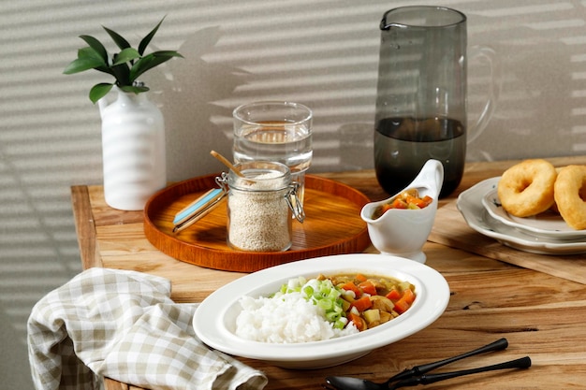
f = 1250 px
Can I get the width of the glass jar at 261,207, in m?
I'd estimate 0.089 m.

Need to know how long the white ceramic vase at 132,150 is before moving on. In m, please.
0.152 m.

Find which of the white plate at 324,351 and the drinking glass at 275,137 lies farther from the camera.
That's the drinking glass.

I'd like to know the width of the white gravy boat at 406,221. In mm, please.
That'd be about 69 mm.

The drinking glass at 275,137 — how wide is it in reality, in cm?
About 10.5 cm across.

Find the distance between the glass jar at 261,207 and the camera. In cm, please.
The camera is 148.4 cm from the glass jar at 261,207.

